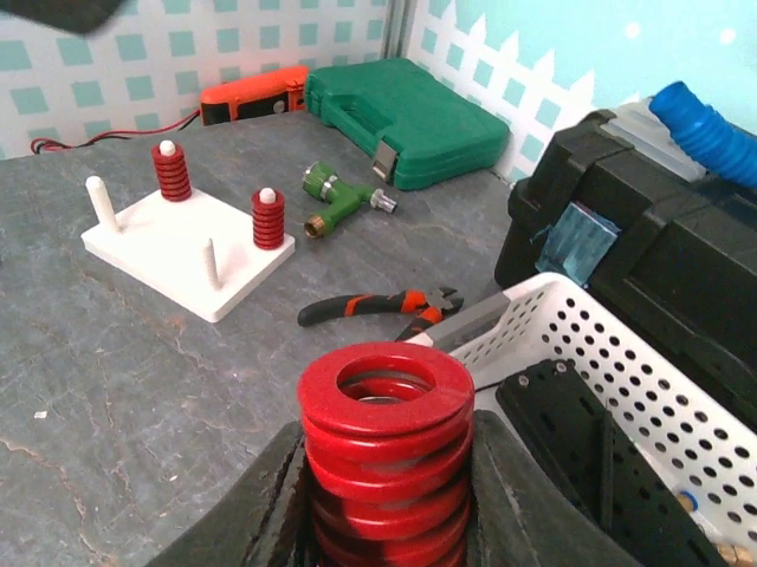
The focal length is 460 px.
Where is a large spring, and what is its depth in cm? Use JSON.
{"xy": [387, 406], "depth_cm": 7.4}
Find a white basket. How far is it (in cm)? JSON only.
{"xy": [700, 449], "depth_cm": 32.1}
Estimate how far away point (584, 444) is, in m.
0.330
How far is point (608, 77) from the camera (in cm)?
50.7
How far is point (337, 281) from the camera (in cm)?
44.7
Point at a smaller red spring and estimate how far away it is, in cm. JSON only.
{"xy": [266, 213], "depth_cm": 41.2}
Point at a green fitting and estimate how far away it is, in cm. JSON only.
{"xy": [322, 183], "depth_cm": 50.9}
